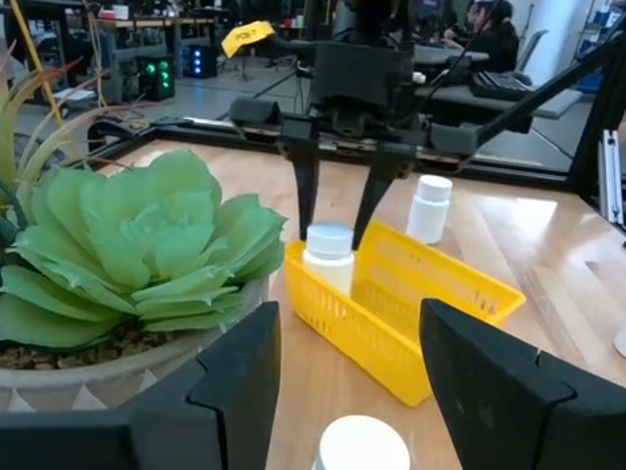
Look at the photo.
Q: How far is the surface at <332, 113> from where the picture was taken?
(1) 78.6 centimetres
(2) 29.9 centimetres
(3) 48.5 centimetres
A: (2) 29.9 centimetres
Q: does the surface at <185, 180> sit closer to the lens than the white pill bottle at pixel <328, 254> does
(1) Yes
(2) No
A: (1) Yes
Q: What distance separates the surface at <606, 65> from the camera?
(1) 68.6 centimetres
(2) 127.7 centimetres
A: (1) 68.6 centimetres
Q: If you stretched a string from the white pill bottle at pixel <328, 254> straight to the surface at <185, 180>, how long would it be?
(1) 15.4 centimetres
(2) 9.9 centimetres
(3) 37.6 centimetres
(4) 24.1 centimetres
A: (1) 15.4 centimetres
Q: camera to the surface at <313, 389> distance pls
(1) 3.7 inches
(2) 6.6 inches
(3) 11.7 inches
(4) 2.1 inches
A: (3) 11.7 inches
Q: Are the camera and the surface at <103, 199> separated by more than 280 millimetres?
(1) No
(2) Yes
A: (1) No
